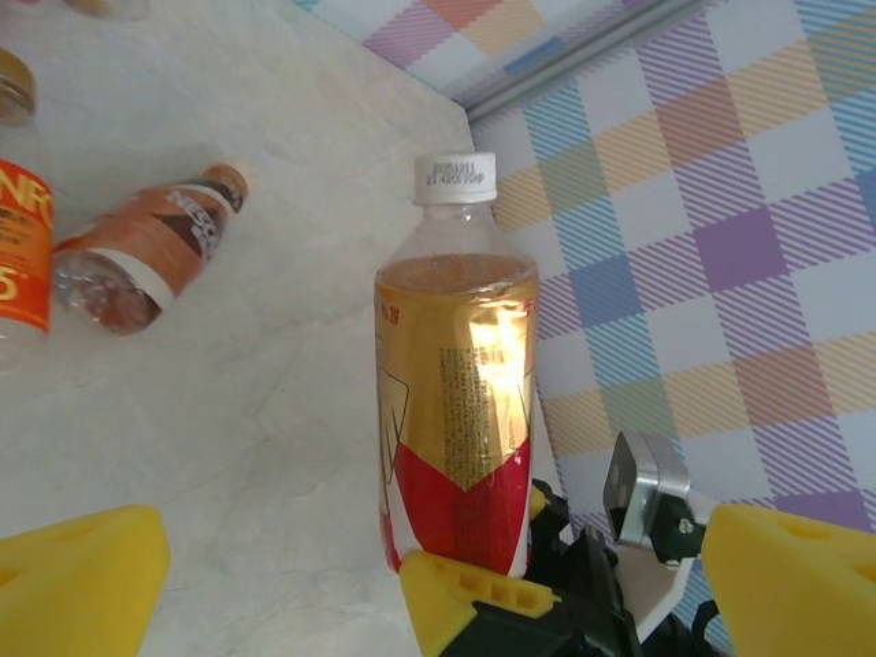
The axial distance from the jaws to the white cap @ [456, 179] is 12.4 cm.
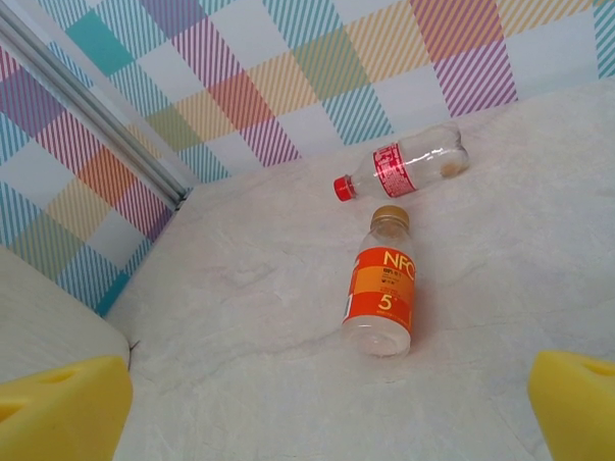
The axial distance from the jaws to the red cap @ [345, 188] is 39.5 cm.
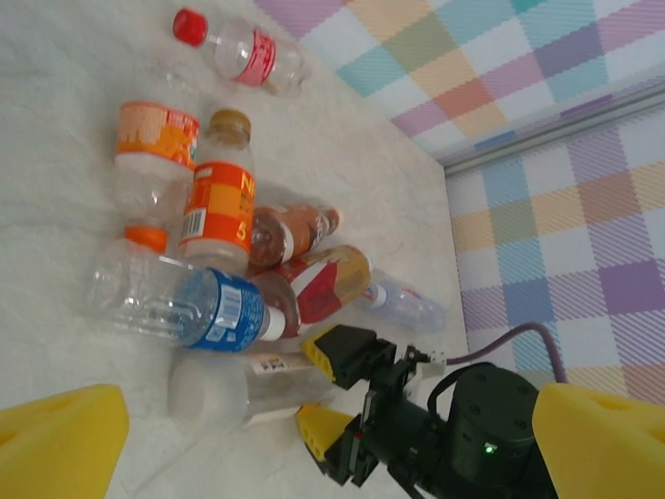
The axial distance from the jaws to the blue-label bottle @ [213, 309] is 18.1 cm.
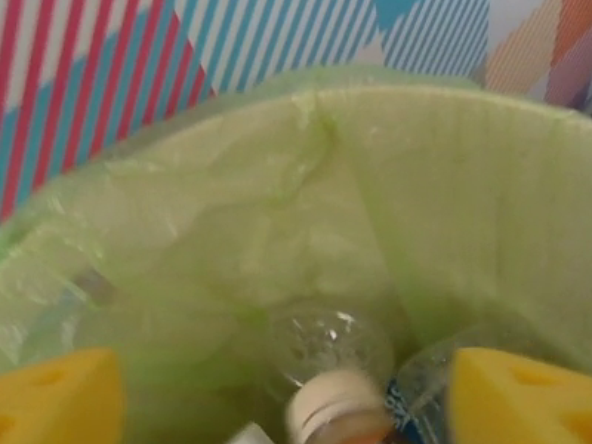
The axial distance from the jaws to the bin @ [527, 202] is 10.7 cm.
